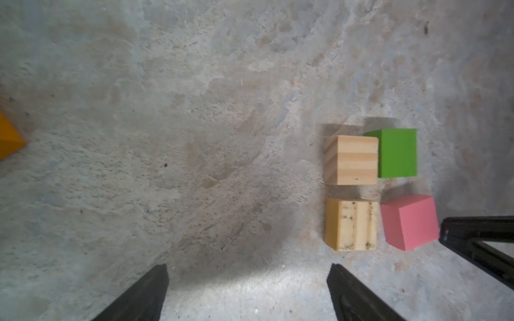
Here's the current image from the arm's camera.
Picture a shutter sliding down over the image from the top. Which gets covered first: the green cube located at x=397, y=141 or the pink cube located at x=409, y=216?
The green cube.
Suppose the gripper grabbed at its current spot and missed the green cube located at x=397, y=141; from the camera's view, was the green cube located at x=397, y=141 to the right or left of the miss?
Right.
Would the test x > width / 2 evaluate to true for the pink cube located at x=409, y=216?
Yes.
